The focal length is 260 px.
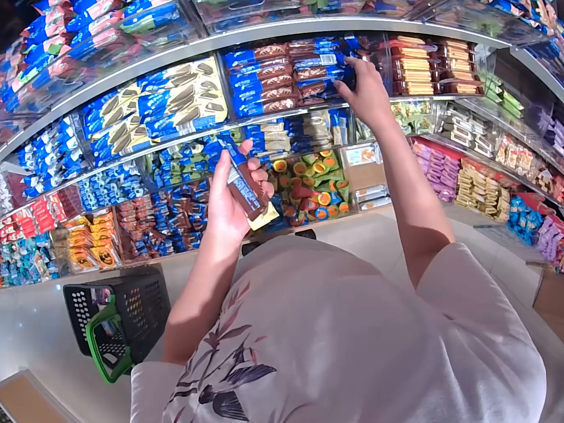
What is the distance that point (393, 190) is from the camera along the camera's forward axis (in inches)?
14.40

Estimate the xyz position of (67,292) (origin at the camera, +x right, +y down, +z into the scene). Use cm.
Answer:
(-106.4, 39.5, 90.8)

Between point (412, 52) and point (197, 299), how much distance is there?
606mm

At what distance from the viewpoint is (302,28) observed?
0.35 m

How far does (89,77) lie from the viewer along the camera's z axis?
23.6cm

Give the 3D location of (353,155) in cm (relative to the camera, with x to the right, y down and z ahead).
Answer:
(26.8, -21.1, 92.9)

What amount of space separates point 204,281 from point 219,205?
112 mm

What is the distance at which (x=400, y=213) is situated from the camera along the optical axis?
35.9 centimetres

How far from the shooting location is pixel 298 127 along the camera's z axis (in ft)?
2.28

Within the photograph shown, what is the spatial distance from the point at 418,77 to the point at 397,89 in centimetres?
6.3

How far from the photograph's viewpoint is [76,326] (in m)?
0.88

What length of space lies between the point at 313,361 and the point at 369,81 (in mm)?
389

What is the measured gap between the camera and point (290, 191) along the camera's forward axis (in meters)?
0.93

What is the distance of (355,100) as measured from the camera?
37.0cm

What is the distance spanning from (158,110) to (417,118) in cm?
70.8

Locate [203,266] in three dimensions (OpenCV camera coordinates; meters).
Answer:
(-0.114, 0.080, 0.357)

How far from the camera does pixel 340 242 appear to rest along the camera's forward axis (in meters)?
1.39

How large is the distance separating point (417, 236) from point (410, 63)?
34.4 cm
